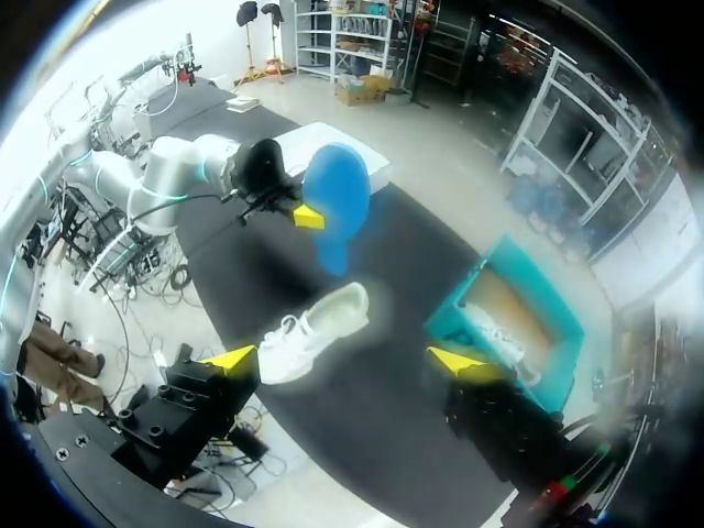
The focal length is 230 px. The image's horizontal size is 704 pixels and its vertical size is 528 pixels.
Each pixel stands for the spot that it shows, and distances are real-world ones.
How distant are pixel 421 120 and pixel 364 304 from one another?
3.128 metres

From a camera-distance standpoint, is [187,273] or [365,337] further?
[187,273]

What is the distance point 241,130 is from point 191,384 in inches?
48.24

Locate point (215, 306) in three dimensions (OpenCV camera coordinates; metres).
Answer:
(-0.334, 0.102, 0.526)

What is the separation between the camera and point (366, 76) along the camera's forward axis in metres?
2.352

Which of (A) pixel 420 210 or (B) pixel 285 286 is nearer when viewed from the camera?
(B) pixel 285 286

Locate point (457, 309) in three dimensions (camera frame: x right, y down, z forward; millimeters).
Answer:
(207, 80, 390)

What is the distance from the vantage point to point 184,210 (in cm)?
67.7

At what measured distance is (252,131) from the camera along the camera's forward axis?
3.027 feet

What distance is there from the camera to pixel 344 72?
3.055 meters

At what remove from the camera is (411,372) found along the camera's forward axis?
18.75 inches

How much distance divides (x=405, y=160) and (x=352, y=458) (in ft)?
7.650

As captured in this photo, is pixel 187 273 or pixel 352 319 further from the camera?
pixel 187 273

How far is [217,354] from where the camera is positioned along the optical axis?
106.1 cm

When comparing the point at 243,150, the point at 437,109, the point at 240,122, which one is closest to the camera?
the point at 243,150

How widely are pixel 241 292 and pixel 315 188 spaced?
406 mm

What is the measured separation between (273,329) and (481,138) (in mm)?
3540

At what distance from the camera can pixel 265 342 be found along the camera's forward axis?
421mm

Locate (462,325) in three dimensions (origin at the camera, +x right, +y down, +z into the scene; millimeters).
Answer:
(226, 113, 398)

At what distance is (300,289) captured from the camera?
1.841ft

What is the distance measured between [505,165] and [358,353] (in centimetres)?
274.7

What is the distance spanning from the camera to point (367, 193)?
217 mm

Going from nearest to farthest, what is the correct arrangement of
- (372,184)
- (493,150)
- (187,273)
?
(372,184) → (187,273) → (493,150)
